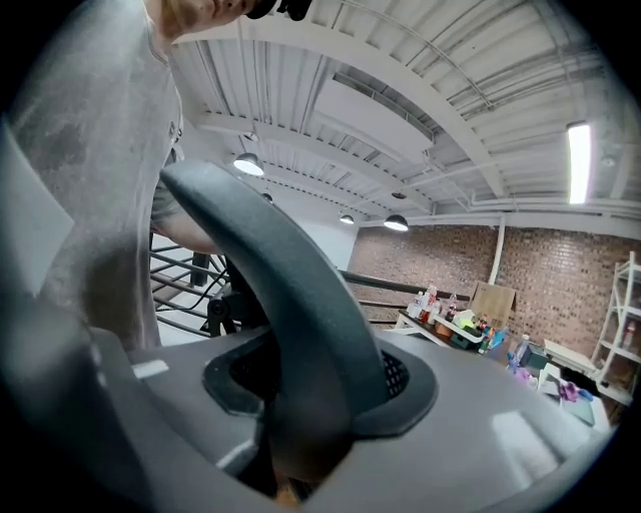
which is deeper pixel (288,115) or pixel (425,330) pixel (288,115)
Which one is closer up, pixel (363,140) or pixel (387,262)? pixel (363,140)
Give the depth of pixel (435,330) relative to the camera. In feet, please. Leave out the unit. 3.1
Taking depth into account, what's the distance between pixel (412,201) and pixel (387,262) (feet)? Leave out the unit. 7.1
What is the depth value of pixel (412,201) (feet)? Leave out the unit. 10.7
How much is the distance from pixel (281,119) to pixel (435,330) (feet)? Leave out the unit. 11.4
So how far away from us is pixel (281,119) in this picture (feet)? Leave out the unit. 6.8
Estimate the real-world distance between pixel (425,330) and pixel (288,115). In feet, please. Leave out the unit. 10.8
